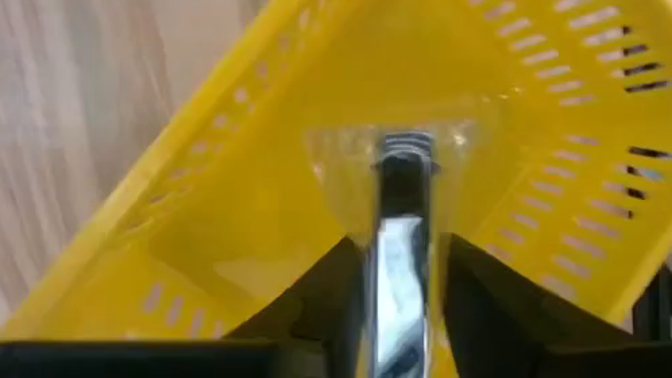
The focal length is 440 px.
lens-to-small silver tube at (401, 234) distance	9.1 cm
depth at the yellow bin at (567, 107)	14.3 cm
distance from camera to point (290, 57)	13.0 cm
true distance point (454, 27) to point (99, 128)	11.3 cm
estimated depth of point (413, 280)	8.9 cm
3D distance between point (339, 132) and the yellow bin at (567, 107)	7.8 cm
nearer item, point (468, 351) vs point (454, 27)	point (468, 351)
